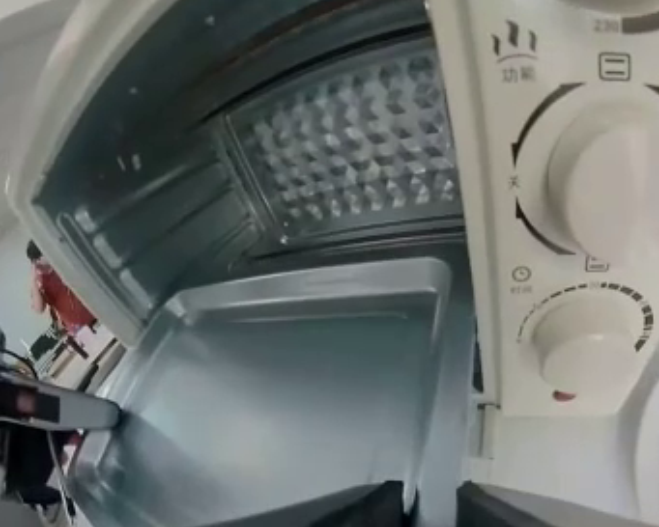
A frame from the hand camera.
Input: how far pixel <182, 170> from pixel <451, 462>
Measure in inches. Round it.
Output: Taking depth into account, pixel <182, 170> and pixel <451, 462> are 15 inches apart.
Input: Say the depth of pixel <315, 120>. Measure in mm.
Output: The range from the camera to pixel <315, 120> is 352 millimetres.
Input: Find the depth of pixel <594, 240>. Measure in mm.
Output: In camera coordinates, pixel <594, 240> has a depth of 55 millimetres.
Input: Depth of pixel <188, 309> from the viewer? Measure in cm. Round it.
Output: Relative to the camera, pixel <188, 309> sits at a depth of 29 centimetres.
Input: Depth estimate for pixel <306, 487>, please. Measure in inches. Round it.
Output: The distance between the lens and pixel <306, 487> is 5 inches.
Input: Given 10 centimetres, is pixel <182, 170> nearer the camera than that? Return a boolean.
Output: False
